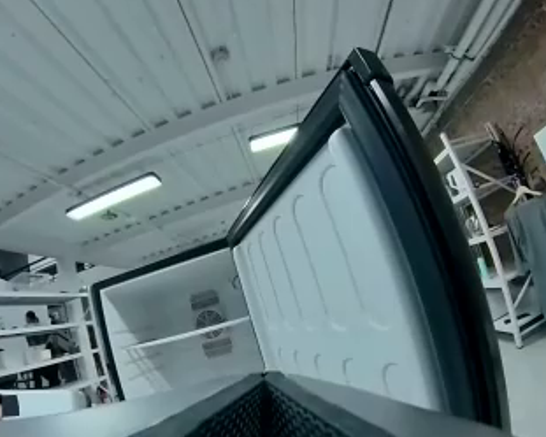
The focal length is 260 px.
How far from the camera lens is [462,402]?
123mm

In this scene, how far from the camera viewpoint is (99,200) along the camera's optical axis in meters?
2.521

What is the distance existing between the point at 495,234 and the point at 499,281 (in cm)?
50.5

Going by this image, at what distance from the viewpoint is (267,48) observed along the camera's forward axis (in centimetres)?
195.4

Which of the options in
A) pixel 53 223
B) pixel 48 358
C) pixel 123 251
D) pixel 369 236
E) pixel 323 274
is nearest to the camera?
pixel 369 236

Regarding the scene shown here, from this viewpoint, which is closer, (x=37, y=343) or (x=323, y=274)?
(x=323, y=274)

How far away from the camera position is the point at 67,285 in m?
3.514

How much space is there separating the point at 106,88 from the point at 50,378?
4319mm

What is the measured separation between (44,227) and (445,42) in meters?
5.338

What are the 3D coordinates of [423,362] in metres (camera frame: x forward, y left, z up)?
(0.150, -0.102, -0.095)

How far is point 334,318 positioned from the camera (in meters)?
0.261

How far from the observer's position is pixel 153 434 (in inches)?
2.30

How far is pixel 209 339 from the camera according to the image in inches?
28.34

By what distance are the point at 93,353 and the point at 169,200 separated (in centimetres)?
272.0

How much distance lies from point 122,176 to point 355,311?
3.047 m

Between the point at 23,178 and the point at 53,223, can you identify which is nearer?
the point at 23,178

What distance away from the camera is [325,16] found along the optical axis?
1787mm

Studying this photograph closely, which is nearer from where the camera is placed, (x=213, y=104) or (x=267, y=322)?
(x=267, y=322)

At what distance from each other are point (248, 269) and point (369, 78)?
1.189 ft

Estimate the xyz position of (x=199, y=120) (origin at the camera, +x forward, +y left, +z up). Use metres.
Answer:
(2.375, 0.677, 0.921)

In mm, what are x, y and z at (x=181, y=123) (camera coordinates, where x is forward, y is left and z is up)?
(2381, 849, 900)

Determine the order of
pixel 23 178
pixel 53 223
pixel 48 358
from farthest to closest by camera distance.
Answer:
pixel 53 223 → pixel 48 358 → pixel 23 178

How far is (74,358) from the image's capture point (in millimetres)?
3178
